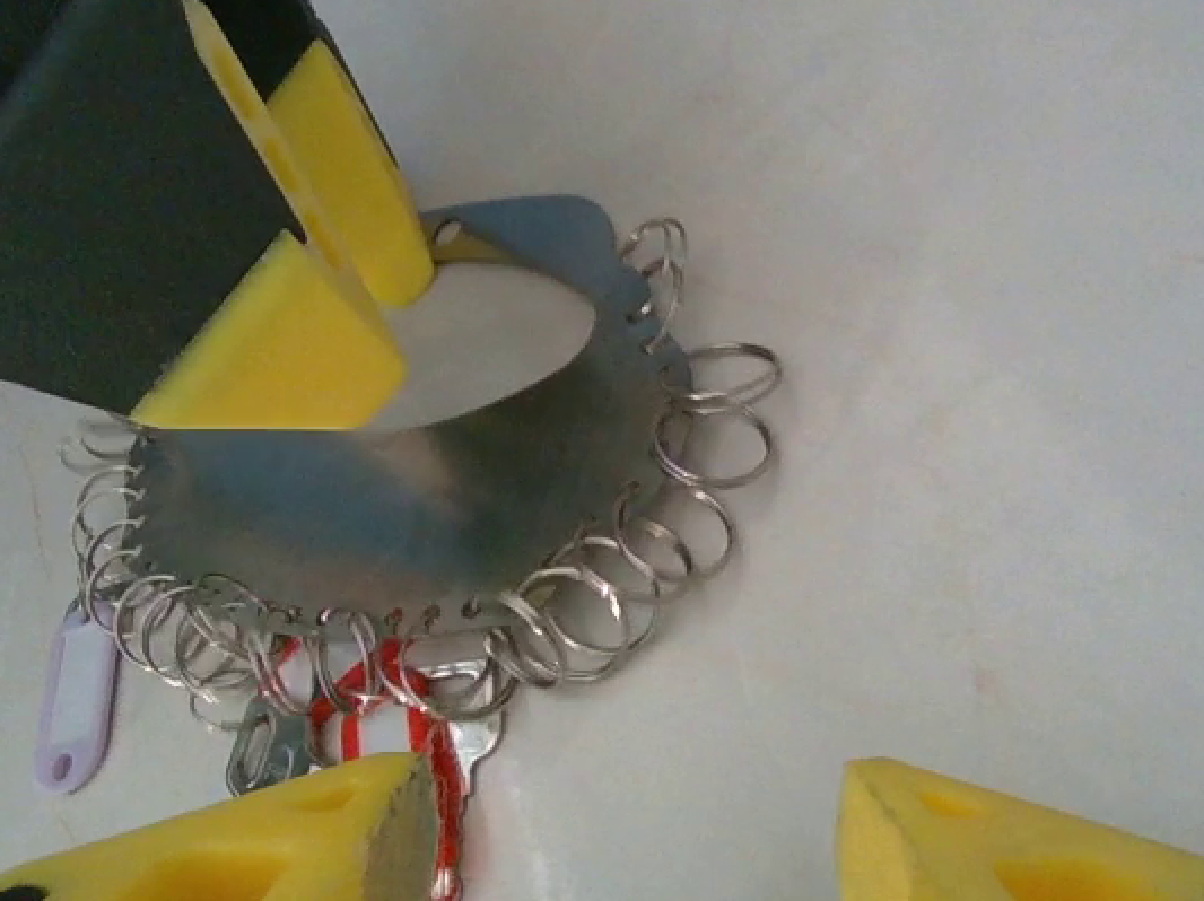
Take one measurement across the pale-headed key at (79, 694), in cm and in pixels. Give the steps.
Physical span ≈ 4.5 cm
Edge pixels: (63, 794), (93, 618)
Apparent span = √((93 − 63)² + (794 − 618)²) = 179 px
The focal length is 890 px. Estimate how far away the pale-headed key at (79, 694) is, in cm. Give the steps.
Distance from the camera = focal length × physical span / apparent span = 890 × 4.5 / 179 = 22.4 cm
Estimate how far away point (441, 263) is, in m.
0.229
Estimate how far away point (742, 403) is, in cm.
17.3
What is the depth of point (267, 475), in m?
0.222
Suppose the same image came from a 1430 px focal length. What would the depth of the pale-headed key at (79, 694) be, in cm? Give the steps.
Distance from the camera = focal length × physical span / apparent span = 1430 × 4.5 / 179 = 35.9 cm
